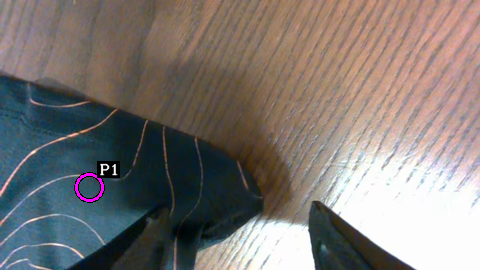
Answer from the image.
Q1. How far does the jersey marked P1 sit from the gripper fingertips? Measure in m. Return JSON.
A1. {"value_m": 0.076}

